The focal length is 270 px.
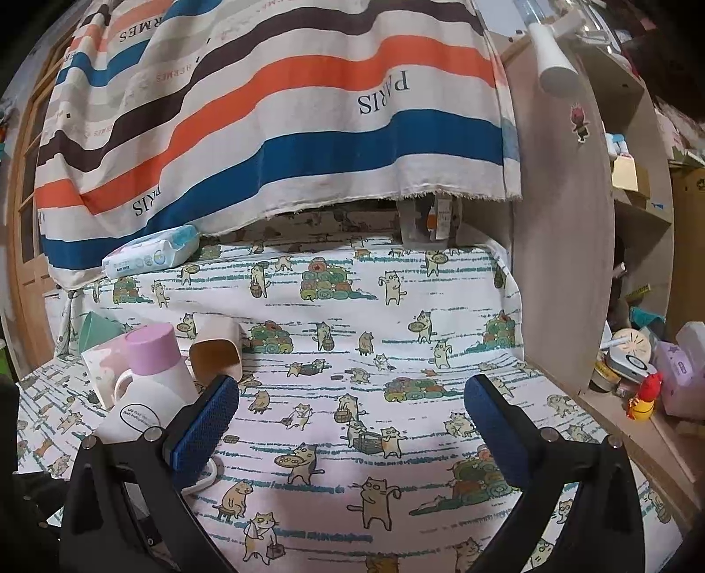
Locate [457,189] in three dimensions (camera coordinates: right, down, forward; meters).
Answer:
(0.131, -0.136, 0.304)

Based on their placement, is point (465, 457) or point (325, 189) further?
point (325, 189)

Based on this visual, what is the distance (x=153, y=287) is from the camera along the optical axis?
0.383m

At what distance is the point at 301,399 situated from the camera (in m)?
0.297

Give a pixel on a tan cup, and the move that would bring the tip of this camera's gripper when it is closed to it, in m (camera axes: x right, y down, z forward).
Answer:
(216, 353), offset (-0.206, 0.047, 0.237)

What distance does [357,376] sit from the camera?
0.348 metres

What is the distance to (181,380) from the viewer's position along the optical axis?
23.6cm

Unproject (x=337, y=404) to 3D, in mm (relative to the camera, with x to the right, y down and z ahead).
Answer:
(-17, 119, 284)

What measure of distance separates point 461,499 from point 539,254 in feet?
1.077

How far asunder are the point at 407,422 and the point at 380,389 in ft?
0.224

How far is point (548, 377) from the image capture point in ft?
0.954

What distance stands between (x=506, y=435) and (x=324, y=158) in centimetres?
37.1

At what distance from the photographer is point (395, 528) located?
0.134 metres

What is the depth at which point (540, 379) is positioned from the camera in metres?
0.284

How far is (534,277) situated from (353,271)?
27.3cm

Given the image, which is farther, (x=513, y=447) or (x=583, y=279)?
(x=583, y=279)

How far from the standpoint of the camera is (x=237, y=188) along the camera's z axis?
0.391 meters

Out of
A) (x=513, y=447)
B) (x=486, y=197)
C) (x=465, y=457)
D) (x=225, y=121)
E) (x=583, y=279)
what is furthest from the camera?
(x=225, y=121)
